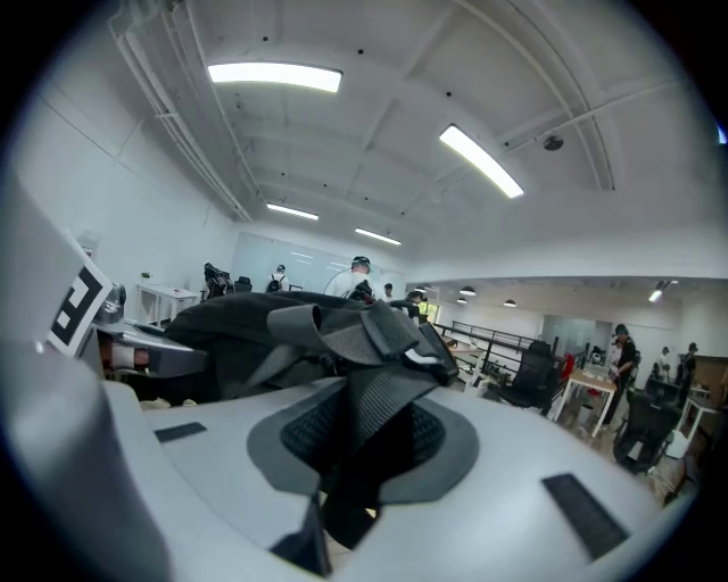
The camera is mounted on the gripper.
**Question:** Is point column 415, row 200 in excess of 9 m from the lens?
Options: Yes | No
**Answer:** No

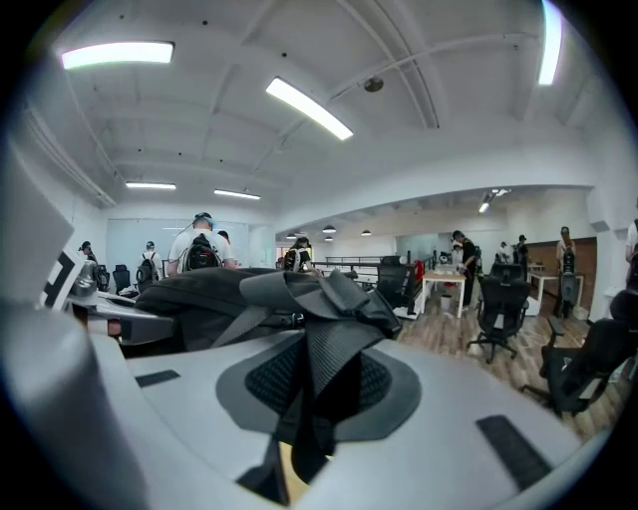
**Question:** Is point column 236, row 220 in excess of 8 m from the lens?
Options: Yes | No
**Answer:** No

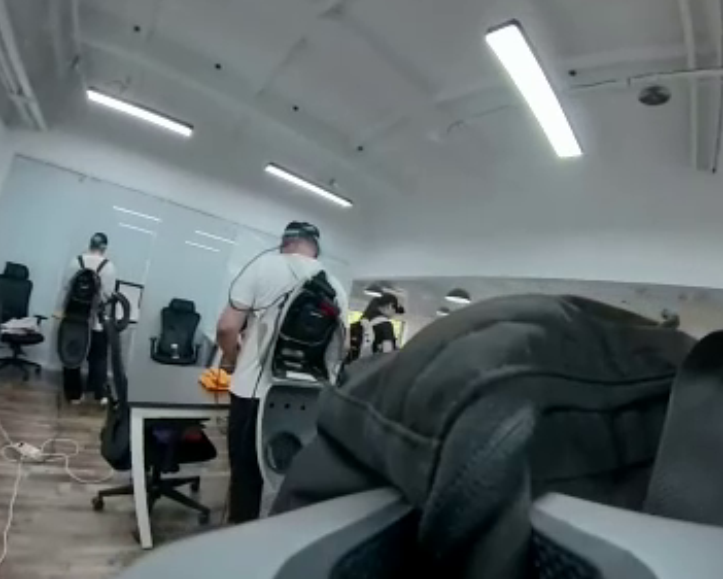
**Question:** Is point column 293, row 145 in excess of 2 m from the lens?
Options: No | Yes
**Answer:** Yes

